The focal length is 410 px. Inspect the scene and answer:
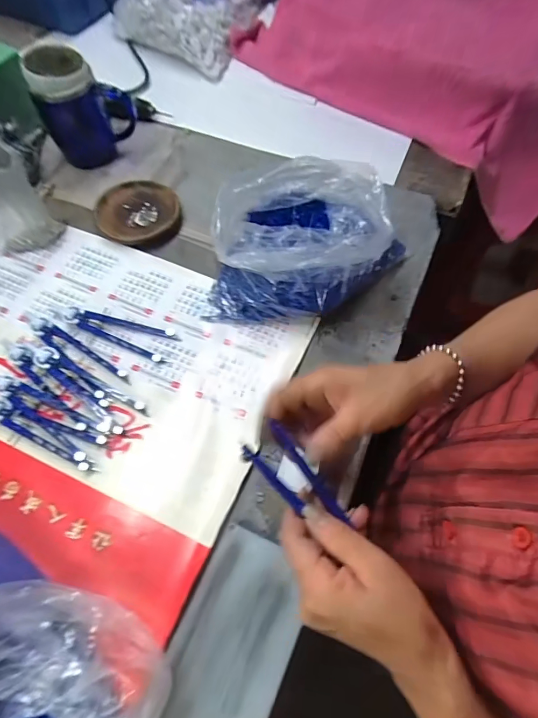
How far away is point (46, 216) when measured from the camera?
0.554 m

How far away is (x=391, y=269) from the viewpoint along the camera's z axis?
517 mm

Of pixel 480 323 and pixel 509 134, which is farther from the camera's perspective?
pixel 509 134

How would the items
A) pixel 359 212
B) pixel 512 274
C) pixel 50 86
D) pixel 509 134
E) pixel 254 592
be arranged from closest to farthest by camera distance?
pixel 254 592 → pixel 359 212 → pixel 50 86 → pixel 509 134 → pixel 512 274

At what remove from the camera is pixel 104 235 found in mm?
554

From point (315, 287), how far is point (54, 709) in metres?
0.425

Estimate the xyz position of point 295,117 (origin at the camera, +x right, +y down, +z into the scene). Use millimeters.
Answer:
(50, -449, 769)

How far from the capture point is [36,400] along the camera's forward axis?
1.462ft

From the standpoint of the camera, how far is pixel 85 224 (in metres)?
0.571

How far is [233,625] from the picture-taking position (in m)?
0.346

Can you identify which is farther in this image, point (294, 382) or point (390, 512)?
point (390, 512)

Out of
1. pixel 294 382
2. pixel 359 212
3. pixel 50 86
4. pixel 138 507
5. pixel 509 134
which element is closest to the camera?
pixel 294 382

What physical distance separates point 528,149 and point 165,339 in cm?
60.6

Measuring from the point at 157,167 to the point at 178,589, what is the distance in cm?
59.3

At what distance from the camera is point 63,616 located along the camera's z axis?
34.2 cm

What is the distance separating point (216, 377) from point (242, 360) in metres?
0.035

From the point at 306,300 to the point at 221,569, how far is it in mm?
280

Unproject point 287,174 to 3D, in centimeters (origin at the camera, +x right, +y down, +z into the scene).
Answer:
(2.2, -22.3, 50.0)

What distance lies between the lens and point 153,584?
367 millimetres

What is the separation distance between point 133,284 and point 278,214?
206mm

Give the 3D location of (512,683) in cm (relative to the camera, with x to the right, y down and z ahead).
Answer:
(13.3, 17.7, 22.5)

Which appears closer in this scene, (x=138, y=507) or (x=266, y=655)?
(x=266, y=655)

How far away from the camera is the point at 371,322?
488mm
